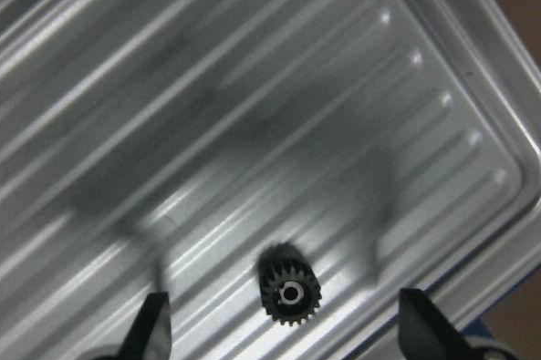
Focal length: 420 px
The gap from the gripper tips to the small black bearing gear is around 0.7 in.
